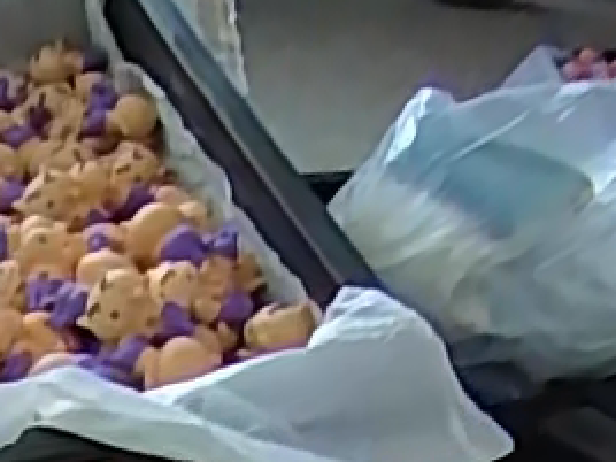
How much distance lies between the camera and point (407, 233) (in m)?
0.886

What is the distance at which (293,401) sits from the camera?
1.600ft

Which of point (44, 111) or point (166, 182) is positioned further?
point (44, 111)

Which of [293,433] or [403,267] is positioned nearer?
[293,433]

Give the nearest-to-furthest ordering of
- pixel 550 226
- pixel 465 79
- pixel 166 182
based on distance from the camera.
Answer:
pixel 166 182 → pixel 550 226 → pixel 465 79

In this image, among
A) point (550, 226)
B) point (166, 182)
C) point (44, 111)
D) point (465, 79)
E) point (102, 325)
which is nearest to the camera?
point (102, 325)

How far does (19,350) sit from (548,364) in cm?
45.7

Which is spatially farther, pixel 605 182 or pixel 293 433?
pixel 605 182

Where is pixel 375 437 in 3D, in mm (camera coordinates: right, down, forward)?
(24, 73, 483)

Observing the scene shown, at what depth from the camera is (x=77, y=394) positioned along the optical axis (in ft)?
1.544

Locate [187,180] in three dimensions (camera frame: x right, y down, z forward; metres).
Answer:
(-0.063, -0.026, 0.716)

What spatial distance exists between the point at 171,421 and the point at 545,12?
7.151ft

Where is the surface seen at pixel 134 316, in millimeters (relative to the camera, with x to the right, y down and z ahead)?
(-73, 36, 570)

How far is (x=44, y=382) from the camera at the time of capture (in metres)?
0.469

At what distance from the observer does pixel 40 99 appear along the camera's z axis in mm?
803

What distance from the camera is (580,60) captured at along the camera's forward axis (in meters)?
2.237

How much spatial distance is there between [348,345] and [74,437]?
0.104 m

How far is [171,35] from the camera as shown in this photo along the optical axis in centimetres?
74.4

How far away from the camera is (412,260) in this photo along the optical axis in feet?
2.854

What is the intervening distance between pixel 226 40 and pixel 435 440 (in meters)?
0.490

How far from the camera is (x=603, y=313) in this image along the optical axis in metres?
0.907

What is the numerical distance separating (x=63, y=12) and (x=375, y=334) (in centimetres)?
46.8

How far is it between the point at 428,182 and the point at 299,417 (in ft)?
1.375
